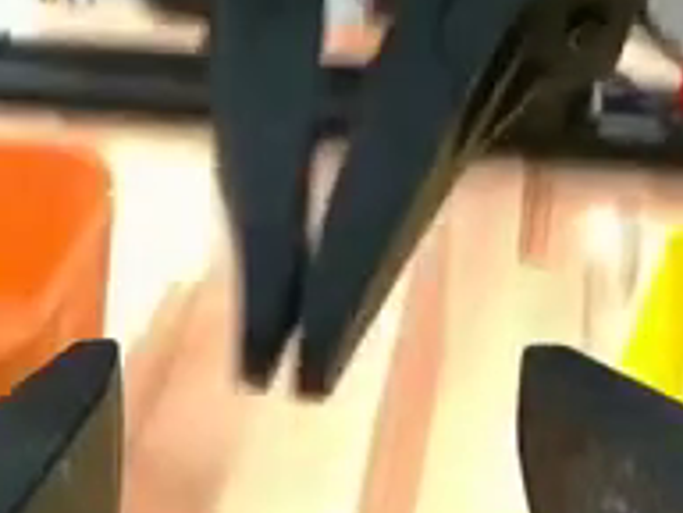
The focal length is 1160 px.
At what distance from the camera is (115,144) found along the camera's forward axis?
60.4 cm

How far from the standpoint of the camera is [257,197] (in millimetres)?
129

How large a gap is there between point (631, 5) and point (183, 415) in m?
0.294

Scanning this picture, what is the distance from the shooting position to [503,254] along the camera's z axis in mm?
520

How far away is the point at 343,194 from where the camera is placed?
0.427 feet

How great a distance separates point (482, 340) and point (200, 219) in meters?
0.151

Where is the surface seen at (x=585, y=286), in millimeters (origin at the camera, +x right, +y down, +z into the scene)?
(101, 12, 503)

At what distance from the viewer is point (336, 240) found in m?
0.129

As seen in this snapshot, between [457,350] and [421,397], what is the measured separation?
3.3cm

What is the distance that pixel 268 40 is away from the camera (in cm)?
13.5

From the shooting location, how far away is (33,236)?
441 millimetres

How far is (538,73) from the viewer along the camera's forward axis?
169 millimetres

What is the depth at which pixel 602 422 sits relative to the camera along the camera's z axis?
91mm

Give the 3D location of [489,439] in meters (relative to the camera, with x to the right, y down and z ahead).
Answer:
(0.050, 0.064, 0.417)

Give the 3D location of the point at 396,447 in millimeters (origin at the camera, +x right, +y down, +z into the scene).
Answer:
(18, 66, 411)

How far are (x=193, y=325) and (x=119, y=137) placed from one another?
0.597ft

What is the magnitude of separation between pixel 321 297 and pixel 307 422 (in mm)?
298
